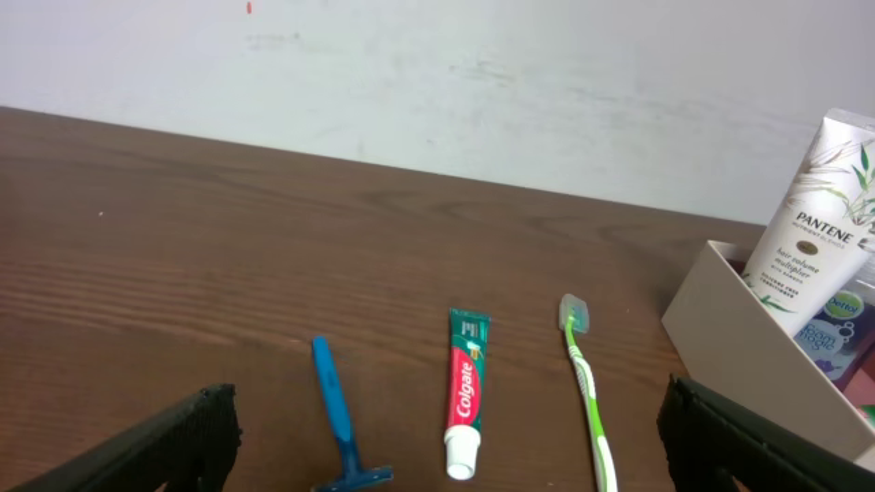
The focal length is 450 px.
Q1. Turned a quarter turn clockwise, would the toothbrush handle @ (603, 453) sit above the blue plastic razor @ (342, 422) in the picture?
A1. no

Q2. Project the centers of the red-and-teal toothpaste tube @ (469, 323) and the toothbrush handle @ (603, 453) onto the image's horizontal axis. Which end of the resulting interval, right or left, comes from the toothbrush handle @ (603, 453)?
A2. right

Q3. Taking image rows numbered from the top, is the row of the blue plastic razor @ (342, 422) minus the row of the red-and-teal toothpaste tube @ (469, 323) negative or positive?
A3. positive

Q4. Would a rule saying the gripper must be to the left of the blue plastic razor @ (342, 422), in the camera's view, be satisfied?
A4. no

